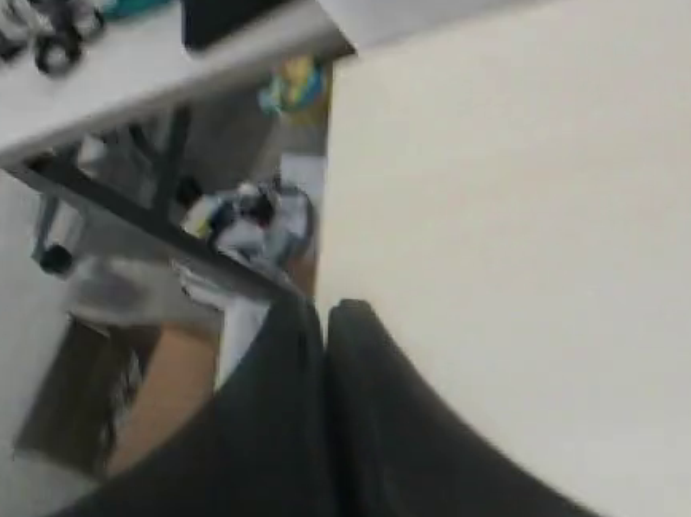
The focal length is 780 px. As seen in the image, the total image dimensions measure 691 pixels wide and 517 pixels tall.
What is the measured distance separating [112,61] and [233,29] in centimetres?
14.8

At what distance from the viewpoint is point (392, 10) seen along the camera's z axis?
457 millimetres

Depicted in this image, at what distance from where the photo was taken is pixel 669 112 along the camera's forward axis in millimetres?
369

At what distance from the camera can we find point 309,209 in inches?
50.18

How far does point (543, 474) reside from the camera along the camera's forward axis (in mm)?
329

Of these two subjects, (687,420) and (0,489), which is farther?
(0,489)

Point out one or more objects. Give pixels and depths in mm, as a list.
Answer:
- cluttered side bench (62,77): 702 mm
- cardboard box (86,393): 1353 mm

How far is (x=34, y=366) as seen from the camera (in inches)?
74.10

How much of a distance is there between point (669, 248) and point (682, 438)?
8.0 cm

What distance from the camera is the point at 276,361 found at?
9.5 cm

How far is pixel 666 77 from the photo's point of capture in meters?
0.379

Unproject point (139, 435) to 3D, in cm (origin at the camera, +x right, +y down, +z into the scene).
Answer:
(-31.4, 26.6, 122.1)

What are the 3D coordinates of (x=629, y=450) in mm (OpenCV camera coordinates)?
(110, 74, 316)

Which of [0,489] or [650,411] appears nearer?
[650,411]

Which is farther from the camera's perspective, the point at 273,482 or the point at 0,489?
the point at 0,489

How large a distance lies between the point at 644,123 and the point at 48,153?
0.621 meters

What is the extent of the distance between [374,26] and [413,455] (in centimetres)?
42.5

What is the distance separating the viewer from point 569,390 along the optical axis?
1.109 ft
